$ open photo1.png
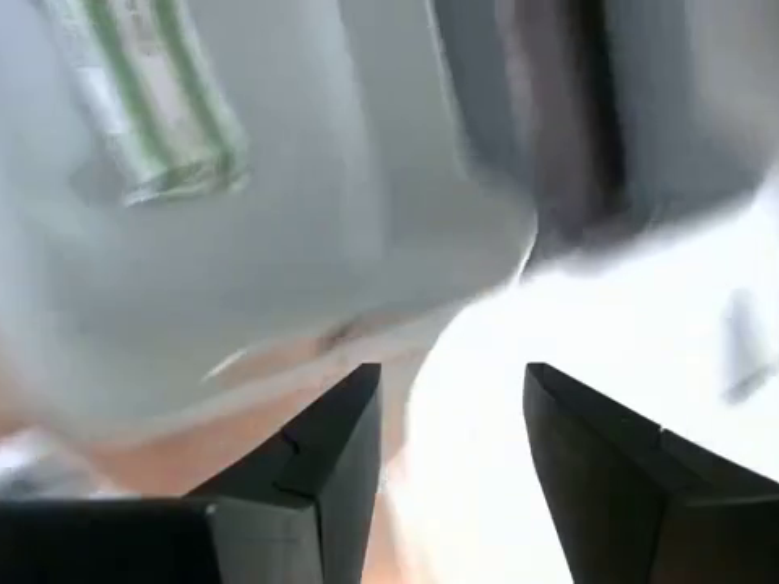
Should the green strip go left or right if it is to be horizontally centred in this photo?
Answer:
right
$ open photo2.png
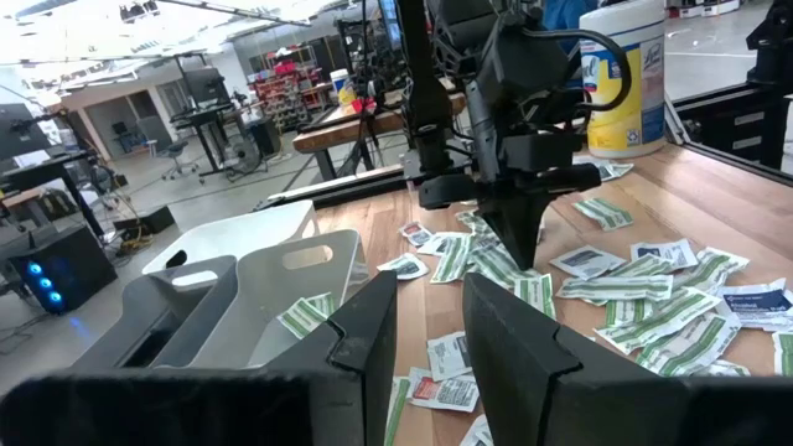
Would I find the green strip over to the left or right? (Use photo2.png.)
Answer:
right
